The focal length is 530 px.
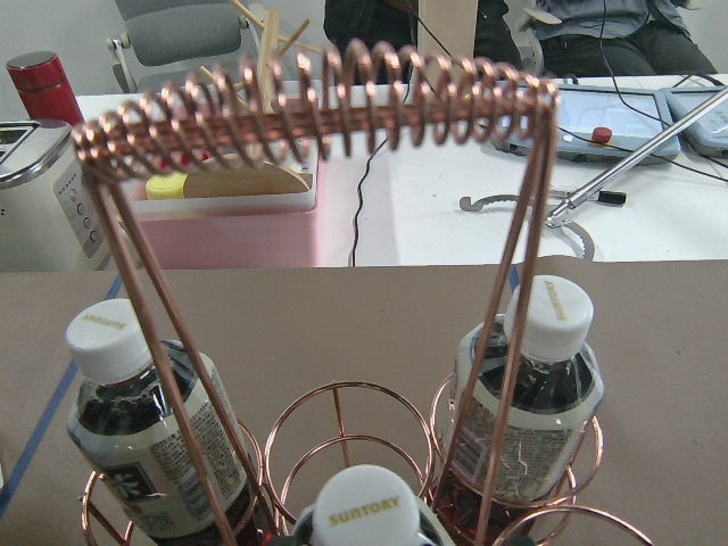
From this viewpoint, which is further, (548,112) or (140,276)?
(140,276)

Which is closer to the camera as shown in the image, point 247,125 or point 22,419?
point 247,125

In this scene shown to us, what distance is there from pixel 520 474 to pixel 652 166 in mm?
768

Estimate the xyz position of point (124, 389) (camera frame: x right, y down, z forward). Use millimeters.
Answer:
(-94, 45, 208)

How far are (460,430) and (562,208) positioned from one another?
593 mm

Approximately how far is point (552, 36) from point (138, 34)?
58.80 inches

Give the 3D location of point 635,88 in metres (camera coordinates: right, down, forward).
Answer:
(0.530, -0.368, 1.033)

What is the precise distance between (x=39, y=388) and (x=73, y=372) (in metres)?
0.028

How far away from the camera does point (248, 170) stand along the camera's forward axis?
1.931 feet

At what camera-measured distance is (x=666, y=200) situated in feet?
2.548

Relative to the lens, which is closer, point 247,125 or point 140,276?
point 247,125

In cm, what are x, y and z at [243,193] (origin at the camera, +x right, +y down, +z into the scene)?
(-13.9, -9.5, 60.9)

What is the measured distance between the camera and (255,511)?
0.270 metres

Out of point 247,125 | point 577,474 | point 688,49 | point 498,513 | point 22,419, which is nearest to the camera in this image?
point 247,125

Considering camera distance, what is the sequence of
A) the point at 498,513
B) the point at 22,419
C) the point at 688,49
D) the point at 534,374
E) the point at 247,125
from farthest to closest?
the point at 688,49 → the point at 22,419 → the point at 498,513 → the point at 534,374 → the point at 247,125

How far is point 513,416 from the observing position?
8.45 inches

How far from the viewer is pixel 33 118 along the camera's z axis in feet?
2.312

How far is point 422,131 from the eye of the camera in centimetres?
9.9

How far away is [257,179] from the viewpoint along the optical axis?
596 mm

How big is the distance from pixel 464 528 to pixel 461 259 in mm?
448

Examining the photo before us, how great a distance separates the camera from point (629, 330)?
1.533 ft

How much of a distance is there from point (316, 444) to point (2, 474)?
9.15 inches

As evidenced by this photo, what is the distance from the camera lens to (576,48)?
1751mm
